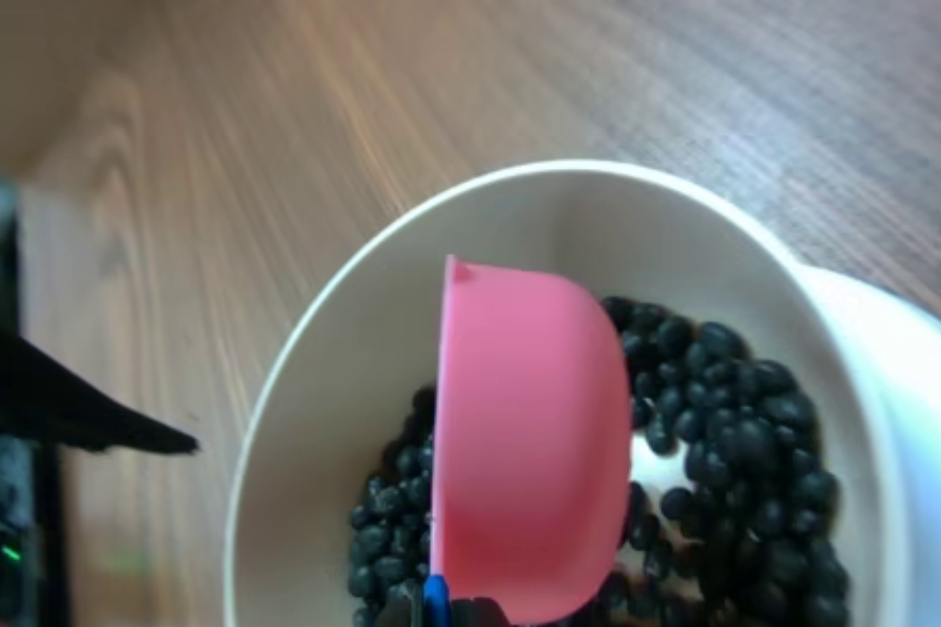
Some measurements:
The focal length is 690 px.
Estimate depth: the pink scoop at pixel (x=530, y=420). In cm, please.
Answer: roughly 11.5 cm
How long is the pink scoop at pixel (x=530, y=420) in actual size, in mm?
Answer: roughly 63 mm
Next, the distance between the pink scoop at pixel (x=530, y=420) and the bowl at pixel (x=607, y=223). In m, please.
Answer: roughly 0.083 m
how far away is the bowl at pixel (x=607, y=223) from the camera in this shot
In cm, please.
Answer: roughly 17.7 cm
